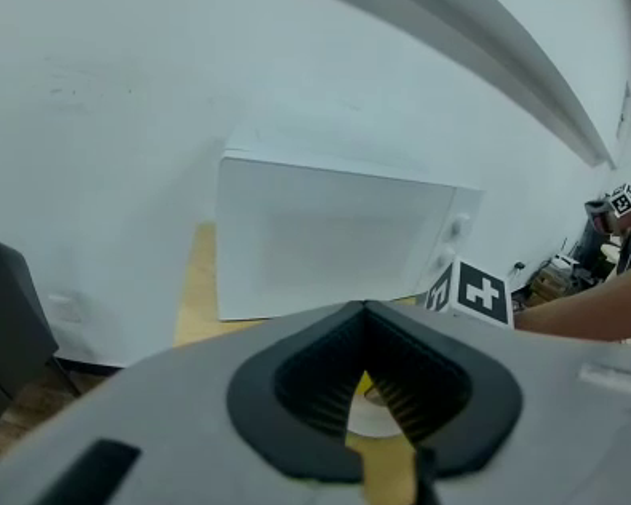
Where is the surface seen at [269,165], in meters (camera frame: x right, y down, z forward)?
(-0.052, -0.091, 0.246)

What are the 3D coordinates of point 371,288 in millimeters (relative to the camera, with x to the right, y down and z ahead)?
(95, 65, 420)

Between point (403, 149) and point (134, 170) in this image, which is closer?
point (134, 170)

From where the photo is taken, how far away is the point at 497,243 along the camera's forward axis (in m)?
1.140

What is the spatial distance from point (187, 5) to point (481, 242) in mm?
1429

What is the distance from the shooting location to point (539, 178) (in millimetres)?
996

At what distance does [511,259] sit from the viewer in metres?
1.334

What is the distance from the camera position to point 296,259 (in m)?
0.332

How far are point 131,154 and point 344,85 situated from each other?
0.528 m

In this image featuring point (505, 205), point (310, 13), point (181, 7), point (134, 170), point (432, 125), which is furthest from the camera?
point (505, 205)

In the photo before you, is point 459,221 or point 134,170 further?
point 134,170

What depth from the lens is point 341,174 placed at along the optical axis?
277 mm

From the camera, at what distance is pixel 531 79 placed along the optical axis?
0.616m

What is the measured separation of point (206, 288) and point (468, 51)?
3.199 ft

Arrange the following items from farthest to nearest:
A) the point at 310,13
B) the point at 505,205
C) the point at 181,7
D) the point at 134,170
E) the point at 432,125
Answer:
the point at 505,205 > the point at 432,125 > the point at 134,170 > the point at 310,13 > the point at 181,7

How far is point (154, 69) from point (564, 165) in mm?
2183

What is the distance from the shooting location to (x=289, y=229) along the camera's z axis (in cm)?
30.2

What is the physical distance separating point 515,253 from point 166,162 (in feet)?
6.124

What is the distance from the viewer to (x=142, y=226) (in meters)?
0.557

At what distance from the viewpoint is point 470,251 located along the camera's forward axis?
1061 mm

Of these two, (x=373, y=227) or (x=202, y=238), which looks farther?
(x=202, y=238)

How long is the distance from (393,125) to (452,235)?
37.6cm

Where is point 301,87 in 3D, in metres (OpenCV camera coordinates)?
(-0.045, -0.374, 0.471)
